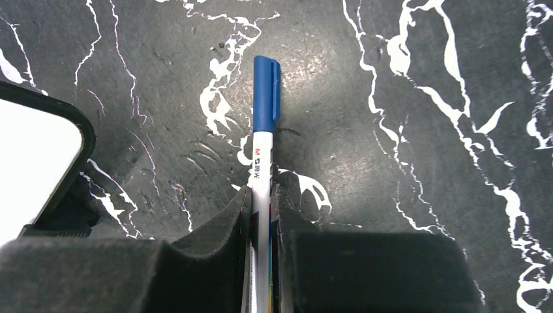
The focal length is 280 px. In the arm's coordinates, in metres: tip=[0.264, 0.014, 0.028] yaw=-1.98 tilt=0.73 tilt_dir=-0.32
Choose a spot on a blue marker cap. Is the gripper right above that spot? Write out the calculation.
Blue marker cap: at (265, 65)
Where the gripper would land: (265, 184)
Offset right in the image ≈ 0.002 m
Offset up in the image ≈ 0.066 m
Image right, in the arm's axes = (cos(yaw), sin(yaw)) = (cos(-1.98), sin(-1.98)) = (-0.398, -0.917)
Image up, in the arm's axes = (-sin(yaw), cos(yaw)) = (0.917, -0.398)
Move = offset right · image right + offset up · image up = 0.002 · (-0.398, -0.917) + 0.066 · (0.917, -0.398) = (0.060, -0.028) m
New position = tip + move = (0.264, 0.014) + (0.060, -0.028) = (0.324, -0.014) m
Distance to move = √(0.060² + (-0.028)²) = 0.066 m
Lined up (within 0.02 m)? 0.066 ≥ 0.02, so no
